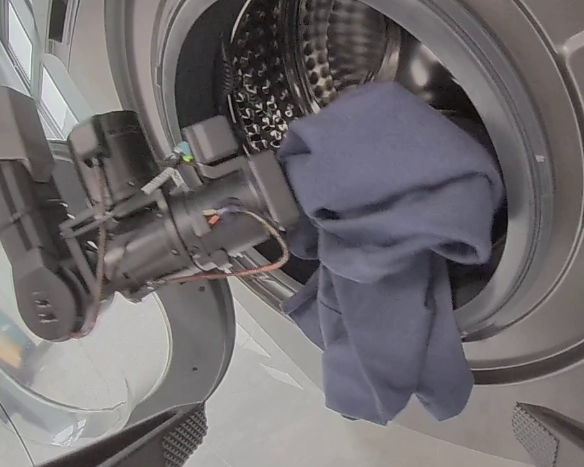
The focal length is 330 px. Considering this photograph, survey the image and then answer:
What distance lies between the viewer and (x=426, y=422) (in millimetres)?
416

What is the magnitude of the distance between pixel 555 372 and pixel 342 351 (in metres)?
0.165

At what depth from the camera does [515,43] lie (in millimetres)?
97

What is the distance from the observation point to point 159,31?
0.230 metres

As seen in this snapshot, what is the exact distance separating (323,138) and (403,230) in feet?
0.211

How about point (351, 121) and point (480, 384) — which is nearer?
point (351, 121)

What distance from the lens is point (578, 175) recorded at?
10.8cm

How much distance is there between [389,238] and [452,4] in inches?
4.34

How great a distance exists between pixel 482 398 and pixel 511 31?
0.324 meters

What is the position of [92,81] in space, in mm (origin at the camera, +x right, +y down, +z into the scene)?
(-238, -175, 345)

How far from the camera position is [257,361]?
34.87 inches

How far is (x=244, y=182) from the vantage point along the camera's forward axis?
0.671ft

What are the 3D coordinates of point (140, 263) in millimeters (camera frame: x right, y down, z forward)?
(-100, 19, 211)

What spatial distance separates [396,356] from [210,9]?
0.261 m

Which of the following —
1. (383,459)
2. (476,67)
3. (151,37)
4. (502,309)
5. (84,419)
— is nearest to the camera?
(476,67)

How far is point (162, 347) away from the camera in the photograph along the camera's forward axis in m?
0.405

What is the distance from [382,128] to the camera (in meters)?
0.154

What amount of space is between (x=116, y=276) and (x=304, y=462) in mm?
539

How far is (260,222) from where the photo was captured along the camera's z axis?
209mm

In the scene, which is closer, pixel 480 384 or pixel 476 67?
pixel 476 67

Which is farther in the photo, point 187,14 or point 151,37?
point 151,37

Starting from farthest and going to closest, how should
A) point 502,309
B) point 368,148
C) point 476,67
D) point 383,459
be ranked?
point 383,459 → point 502,309 → point 368,148 → point 476,67

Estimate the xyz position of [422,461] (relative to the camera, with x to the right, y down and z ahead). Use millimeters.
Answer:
(194, 366, 427)
